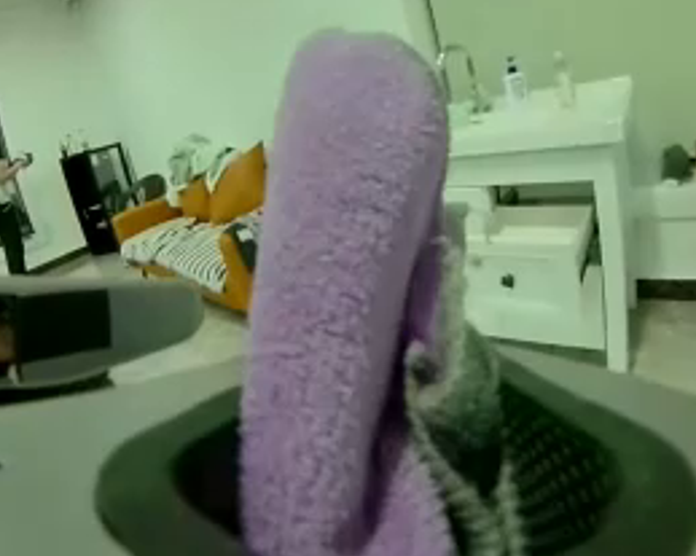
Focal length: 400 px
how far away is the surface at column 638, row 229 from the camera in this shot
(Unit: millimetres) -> Its depth is about 1153 millimetres.
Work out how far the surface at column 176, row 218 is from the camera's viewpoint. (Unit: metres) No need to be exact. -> I'd estimate 2.83 metres.
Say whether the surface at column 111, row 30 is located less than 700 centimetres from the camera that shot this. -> Yes.
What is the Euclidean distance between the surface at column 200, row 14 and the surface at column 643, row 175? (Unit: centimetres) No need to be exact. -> Around 249 centimetres, point to point.
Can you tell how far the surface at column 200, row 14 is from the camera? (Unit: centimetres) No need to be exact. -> Maybe 205 centimetres.
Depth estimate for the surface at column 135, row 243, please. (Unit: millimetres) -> It's roughly 2531 millimetres from the lens.
